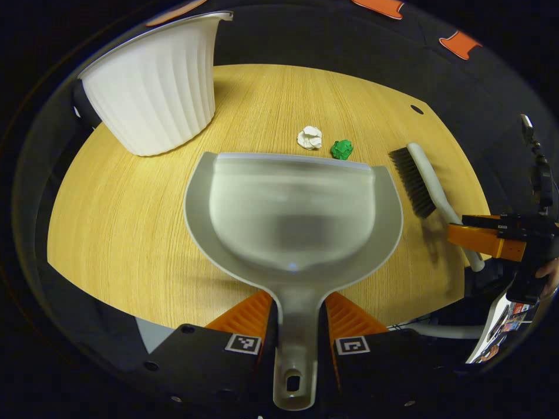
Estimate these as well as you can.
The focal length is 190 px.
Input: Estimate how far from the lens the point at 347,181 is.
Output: approximately 165 millimeters
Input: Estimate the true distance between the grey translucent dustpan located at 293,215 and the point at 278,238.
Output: approximately 25 millimeters
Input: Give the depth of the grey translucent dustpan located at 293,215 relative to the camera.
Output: approximately 157 millimeters
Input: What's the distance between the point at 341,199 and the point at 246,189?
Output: approximately 84 millimeters
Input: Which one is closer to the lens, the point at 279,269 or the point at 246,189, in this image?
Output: the point at 279,269
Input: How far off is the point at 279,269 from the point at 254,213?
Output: approximately 55 millimeters
